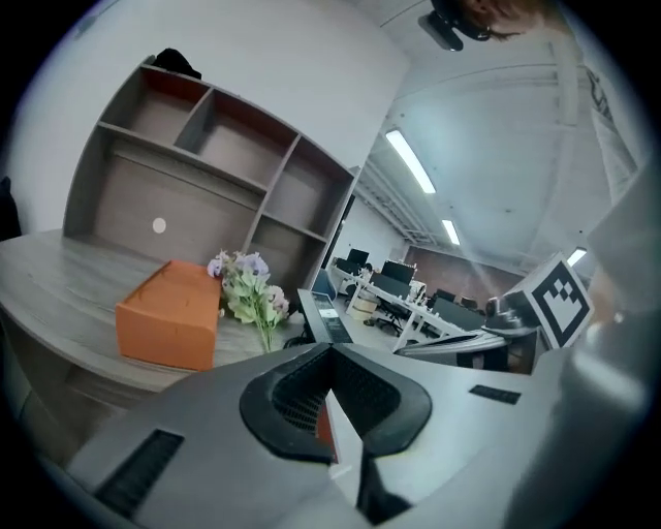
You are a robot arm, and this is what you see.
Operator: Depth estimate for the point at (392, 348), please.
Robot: approx. 2.29 m
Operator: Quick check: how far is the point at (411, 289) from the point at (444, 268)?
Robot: approx. 3.32 m
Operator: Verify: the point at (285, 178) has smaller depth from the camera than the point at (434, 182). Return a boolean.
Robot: true
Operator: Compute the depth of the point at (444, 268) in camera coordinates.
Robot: approx. 4.50 m
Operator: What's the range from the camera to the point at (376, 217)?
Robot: approx. 4.49 m
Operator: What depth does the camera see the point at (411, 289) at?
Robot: approx. 2.31 m
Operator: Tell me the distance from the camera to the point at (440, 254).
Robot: approx. 4.70 m
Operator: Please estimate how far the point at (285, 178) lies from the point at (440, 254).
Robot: approx. 5.71 m
